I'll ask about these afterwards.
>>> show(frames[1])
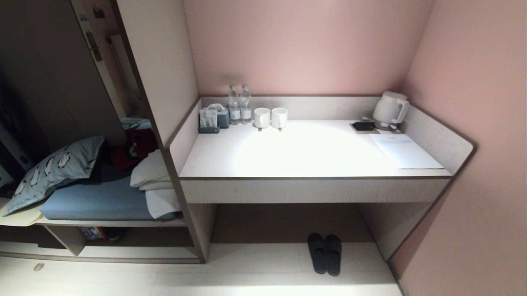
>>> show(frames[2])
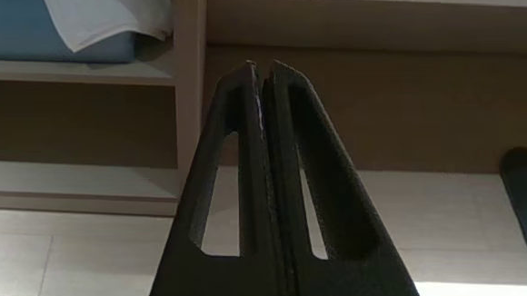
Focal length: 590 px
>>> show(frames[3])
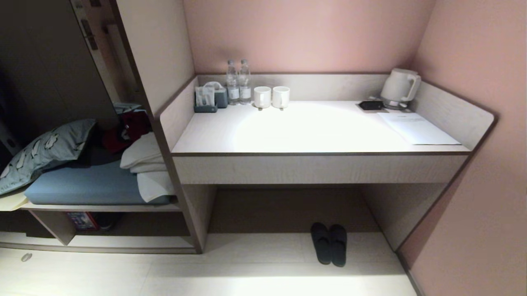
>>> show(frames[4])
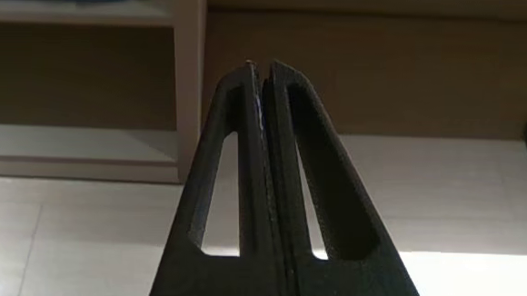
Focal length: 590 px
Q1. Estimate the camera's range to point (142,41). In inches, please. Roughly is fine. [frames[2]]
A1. The camera is 37 inches from point (142,41).

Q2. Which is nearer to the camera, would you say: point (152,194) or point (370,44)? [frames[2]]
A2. That would be point (152,194).

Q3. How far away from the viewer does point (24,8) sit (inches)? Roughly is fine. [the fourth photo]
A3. Roughly 31 inches.

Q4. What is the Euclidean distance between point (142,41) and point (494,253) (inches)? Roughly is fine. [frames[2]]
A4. Around 33 inches, point to point.

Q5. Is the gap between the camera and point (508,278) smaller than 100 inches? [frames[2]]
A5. Yes.

